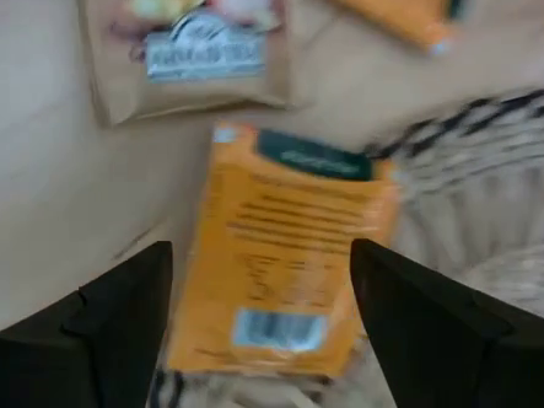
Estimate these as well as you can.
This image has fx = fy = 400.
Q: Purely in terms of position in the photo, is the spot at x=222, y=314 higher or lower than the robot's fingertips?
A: Lower.
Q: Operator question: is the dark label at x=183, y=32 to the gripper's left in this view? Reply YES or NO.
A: YES.
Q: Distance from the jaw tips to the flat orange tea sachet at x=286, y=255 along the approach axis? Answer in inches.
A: 0.4 inches.
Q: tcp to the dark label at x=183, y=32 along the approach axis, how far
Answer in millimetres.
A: 22 millimetres.
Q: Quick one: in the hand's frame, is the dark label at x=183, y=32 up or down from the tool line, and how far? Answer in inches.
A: Up: 2.3 inches.
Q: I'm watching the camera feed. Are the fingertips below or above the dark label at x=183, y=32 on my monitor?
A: Below.
